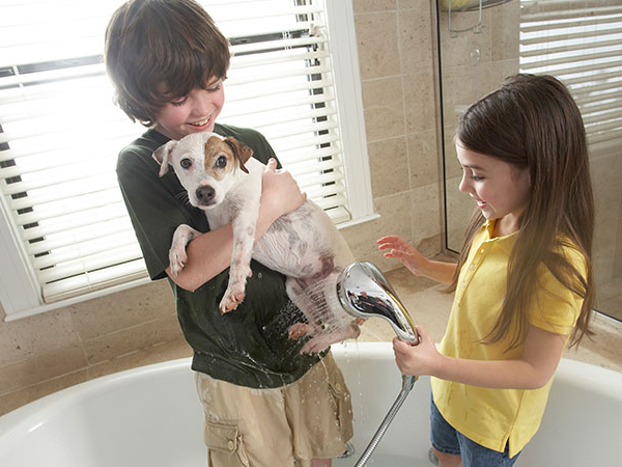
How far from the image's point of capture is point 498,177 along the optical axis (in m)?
0.73

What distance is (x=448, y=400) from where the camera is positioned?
2.97 ft

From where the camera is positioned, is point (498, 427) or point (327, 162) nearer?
point (498, 427)

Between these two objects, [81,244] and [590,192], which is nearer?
[590,192]

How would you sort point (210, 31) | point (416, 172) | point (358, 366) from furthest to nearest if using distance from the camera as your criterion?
1. point (416, 172)
2. point (358, 366)
3. point (210, 31)

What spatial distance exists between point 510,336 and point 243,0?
1.23 meters

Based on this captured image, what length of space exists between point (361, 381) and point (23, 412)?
3.02 feet

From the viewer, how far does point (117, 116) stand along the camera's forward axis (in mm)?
1323

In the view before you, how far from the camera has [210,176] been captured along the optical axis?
2.24ft

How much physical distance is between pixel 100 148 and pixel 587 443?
151 centimetres

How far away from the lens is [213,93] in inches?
28.3

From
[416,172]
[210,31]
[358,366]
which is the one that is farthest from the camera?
[416,172]

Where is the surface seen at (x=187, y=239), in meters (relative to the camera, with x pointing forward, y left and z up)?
(0.70, 0.19, -0.01)

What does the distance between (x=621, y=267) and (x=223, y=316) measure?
1.33 metres

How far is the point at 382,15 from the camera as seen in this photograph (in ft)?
5.27

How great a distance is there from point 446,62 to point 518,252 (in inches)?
47.8

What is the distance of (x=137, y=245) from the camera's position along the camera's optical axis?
1.44 metres

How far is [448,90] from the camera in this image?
174 cm

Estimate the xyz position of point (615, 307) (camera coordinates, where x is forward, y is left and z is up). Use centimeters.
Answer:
(140, -96, -23)

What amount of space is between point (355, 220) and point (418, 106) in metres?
0.53

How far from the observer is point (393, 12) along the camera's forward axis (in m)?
1.62

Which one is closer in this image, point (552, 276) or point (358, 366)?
point (552, 276)

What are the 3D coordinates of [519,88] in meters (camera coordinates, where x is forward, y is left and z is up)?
(0.70, -0.33, 0.23)
